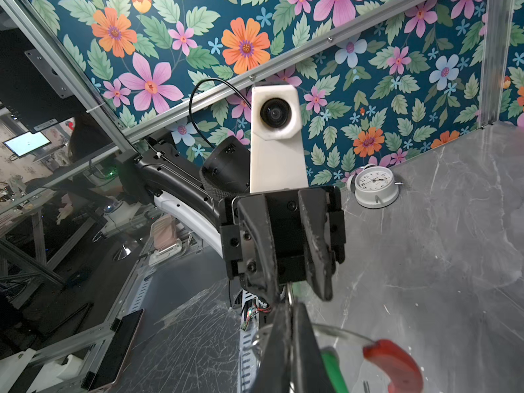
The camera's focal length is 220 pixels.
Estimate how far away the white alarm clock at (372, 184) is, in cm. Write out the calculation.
Actual size: about 12.3 cm
Edge pixels: (362, 168), (386, 205)
Size in the image = sqrt((386 - 362)^2 + (205 - 168)^2) = 44 px
Distance = focal length * actual size / size in the image = 220 * 12.3 / 44 = 61.5 cm
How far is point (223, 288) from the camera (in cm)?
58.3
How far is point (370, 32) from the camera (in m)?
0.580
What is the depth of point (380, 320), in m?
0.400
